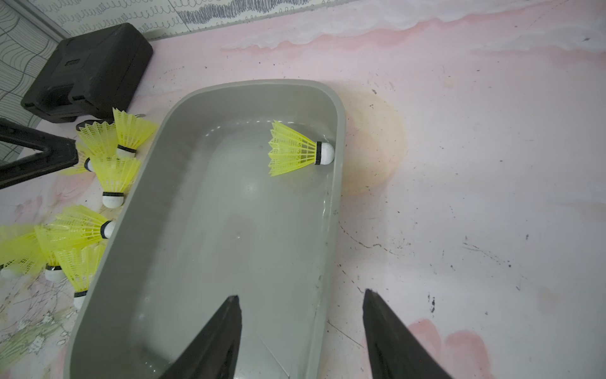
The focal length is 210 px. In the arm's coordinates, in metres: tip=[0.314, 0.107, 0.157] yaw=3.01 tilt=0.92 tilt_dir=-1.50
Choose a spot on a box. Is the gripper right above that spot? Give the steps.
Box: at (212, 229)
Going straight down, the gripper lands at: (326, 300)
Gap right in the picture: about -0.158 m
Gap up in the picture: about 0.074 m
Picture right, in the arm's axes = (cos(yaw), sin(yaw)) = (cos(3.01), sin(3.01)) = (-0.991, 0.131)
Picture up, in the arm's axes = (-sin(yaw), cos(yaw)) = (-0.131, -0.991)
Move = gap right * picture right + gap up * picture up = -0.158 * (-0.991, 0.131) + 0.074 * (-0.131, -0.991) = (0.147, -0.094) m
Target = tip + move = (0.314, 0.107) + (0.147, -0.094) = (0.461, 0.013) m
Length of the move = sqrt(0.147^2 + (-0.094)^2) = 0.174 m
Lined up (within 0.02 m)? 0.174 >= 0.02, so no
